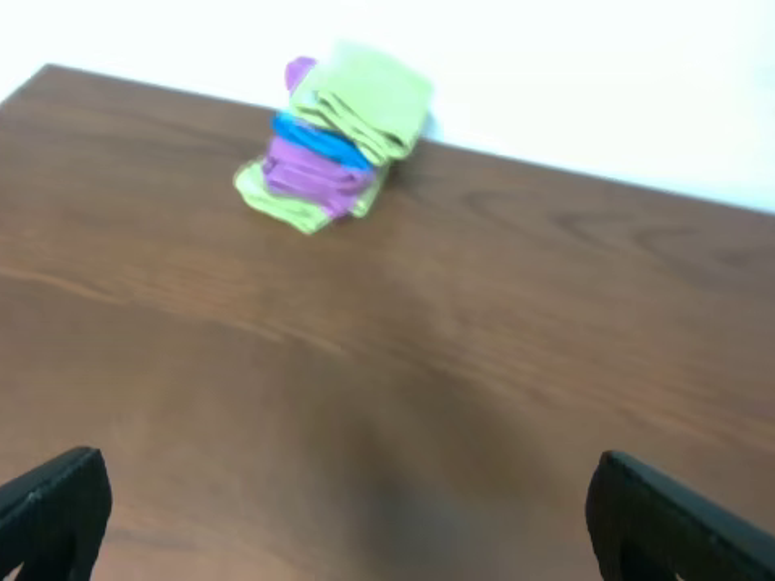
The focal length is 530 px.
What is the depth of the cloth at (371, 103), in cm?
52.6
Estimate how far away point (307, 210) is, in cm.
56.4
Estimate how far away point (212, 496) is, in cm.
39.5
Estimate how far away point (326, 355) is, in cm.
47.8
